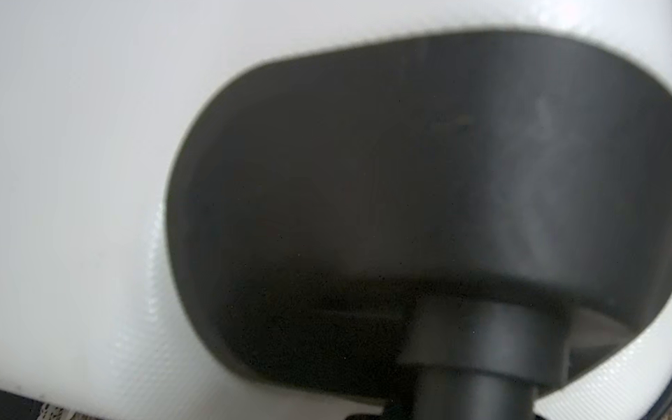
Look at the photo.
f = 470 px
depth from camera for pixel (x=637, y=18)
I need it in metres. around 0.070 m
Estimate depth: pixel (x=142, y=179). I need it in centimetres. around 10.6 cm
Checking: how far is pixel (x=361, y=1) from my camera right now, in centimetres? around 8.5 cm
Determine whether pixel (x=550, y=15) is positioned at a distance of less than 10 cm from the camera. yes
